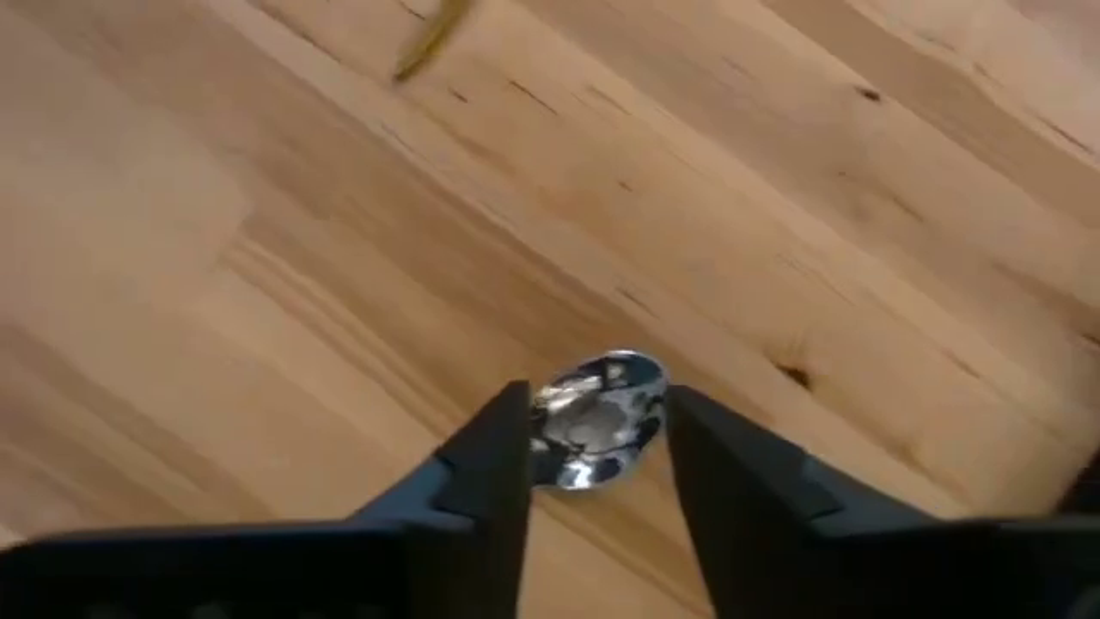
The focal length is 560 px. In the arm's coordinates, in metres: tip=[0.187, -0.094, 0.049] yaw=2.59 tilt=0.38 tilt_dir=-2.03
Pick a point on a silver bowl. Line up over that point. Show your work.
Silver bowl: at (598, 429)
Where the gripper would land: (604, 378)
Gap right in the picture ≈ -0.002 m
Gap up in the picture ≈ -0.014 m
Picture right, in the arm's axes = (cos(yaw), sin(yaw)) = (cos(2.59), sin(2.59)) = (-0.852, 0.524)
Picture up, in the arm's axes = (-sin(yaw), cos(yaw)) = (-0.524, -0.852)
Move = gap right × picture right + gap up × picture up = -0.002 × (-0.852, 0.524) + (-0.014) × (-0.524, -0.852) = (0.009, 0.011) m
Target = tip + move = (0.187, -0.094) + (0.009, 0.011) = (0.196, -0.083) m
Distance to move = √(0.009² + 0.011²) = 0.014 m
Lined up to begin with (within 0.02 m)? 0.014 < 0.02, so yes
